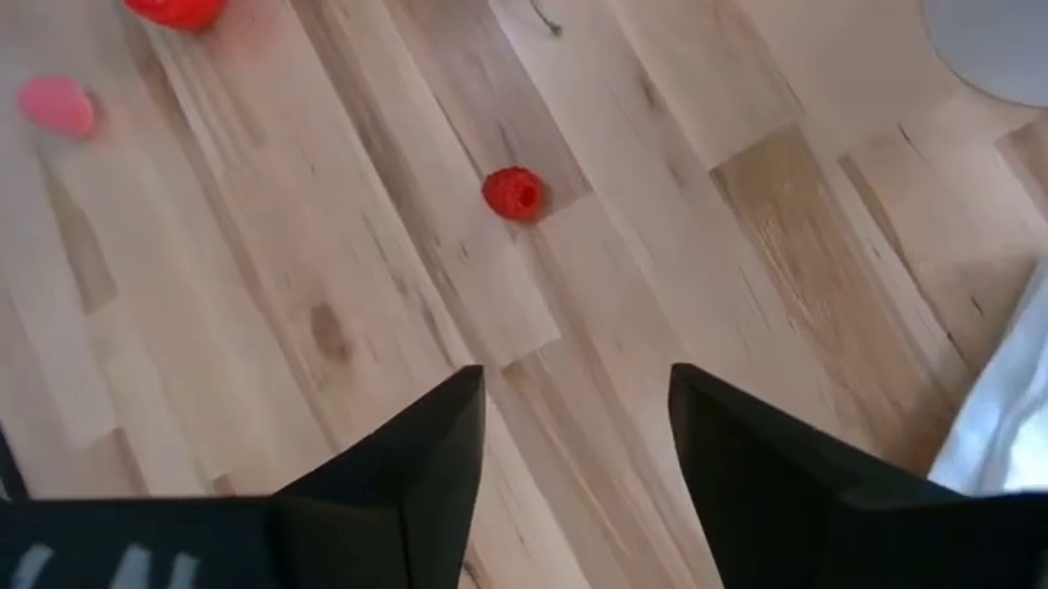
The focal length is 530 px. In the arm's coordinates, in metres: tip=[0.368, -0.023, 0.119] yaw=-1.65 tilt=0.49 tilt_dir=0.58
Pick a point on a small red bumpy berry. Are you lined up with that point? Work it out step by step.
Small red bumpy berry: pixel (511, 193)
Where the gripper would land: (651, 343)
Error right in the image ≈ -0.055 m
Error up in the image ≈ 0.064 m
Image right, in the arm's axes = (cos(yaw), sin(yaw)) = (cos(-1.65), sin(-1.65)) = (-0.079, -0.997)
Image up, in the arm's axes = (-sin(yaw), cos(yaw)) = (0.997, -0.079)
Move = error right × image right + error up × image up = -0.055 × (-0.079, -0.997) + 0.064 × (0.997, -0.079) = (0.068, 0.050) m
Goal = tip + move = (0.368, -0.023) + (0.068, 0.050) = (0.436, 0.027) m
Distance to move = √(0.068² + 0.050²) = 0.084 m
Lined up (within 0.02 m)? 0.084 ≥ 0.02, so no
